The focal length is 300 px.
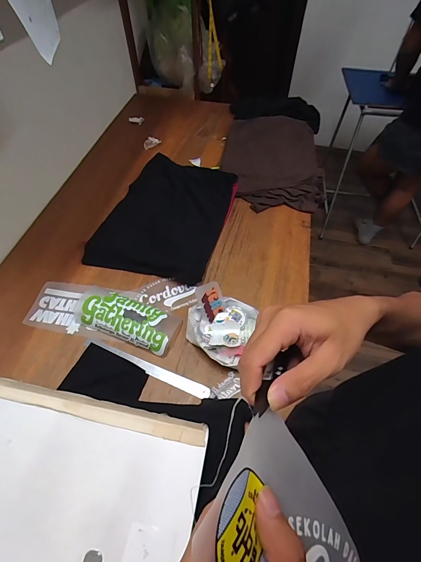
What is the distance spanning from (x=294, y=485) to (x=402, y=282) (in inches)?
79.16

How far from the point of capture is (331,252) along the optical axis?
77.87 inches

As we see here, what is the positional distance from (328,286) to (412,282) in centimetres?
53.8

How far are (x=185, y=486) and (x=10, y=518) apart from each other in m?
0.246

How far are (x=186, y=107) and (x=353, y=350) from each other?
4.677ft

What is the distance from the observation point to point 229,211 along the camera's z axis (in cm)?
100.3

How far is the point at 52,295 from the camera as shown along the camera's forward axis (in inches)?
32.06

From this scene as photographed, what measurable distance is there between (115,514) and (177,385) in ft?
0.949

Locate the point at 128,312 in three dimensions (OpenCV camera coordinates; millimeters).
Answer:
(-207, 78, 744)

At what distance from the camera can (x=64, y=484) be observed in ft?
1.438

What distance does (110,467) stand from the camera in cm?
45.1

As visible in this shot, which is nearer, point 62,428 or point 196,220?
point 62,428

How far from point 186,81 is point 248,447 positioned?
1.582 m

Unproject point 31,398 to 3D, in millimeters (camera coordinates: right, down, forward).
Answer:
(-303, 198, 502)

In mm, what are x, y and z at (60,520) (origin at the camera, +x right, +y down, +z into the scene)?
(-209, 335, 414)

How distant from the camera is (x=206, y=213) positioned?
3.335 ft

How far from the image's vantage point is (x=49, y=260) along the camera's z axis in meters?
0.893

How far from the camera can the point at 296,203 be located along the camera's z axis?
3.447 feet

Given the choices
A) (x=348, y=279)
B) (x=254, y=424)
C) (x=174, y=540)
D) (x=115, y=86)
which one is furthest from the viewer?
(x=348, y=279)

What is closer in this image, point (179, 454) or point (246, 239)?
point (179, 454)

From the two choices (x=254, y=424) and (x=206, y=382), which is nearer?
(x=254, y=424)

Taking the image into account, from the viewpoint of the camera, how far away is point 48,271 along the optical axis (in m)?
0.868

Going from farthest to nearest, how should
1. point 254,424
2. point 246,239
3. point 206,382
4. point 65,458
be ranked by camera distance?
point 246,239 > point 206,382 > point 65,458 > point 254,424
